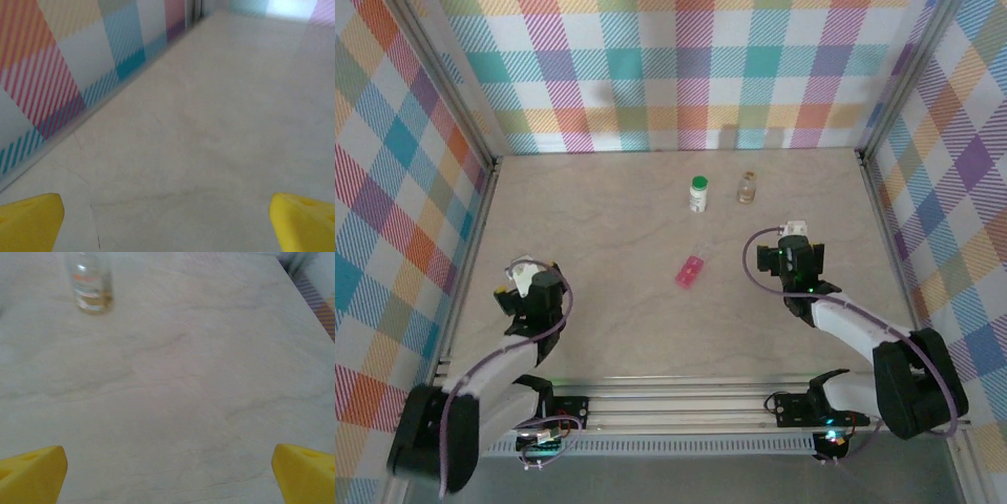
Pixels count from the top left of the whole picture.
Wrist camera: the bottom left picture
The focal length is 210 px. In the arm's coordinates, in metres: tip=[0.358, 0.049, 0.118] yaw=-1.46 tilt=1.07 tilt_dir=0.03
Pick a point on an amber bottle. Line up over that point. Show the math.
Amber bottle: at (91, 283)
Where the gripper would land: (150, 487)
Offset right in the image ≈ -0.083 m
Offset up in the image ≈ 0.205 m
Image right, in the arm's axes = (cos(yaw), sin(yaw)) = (cos(-1.46), sin(-1.46)) = (0.111, -0.994)
Image up, in the arm's axes = (-sin(yaw), cos(yaw)) = (0.994, 0.111)
Move = offset right * image right + offset up * image up = -0.083 * (0.111, -0.994) + 0.205 * (0.994, 0.111) = (0.195, 0.105) m
Target = tip + move = (0.358, 0.049) + (0.195, 0.105) = (0.553, 0.154) m
Length of the move = sqrt(0.195^2 + 0.105^2) = 0.221 m
Lined up before the move (within 0.02 m)? 0.221 >= 0.02, so no
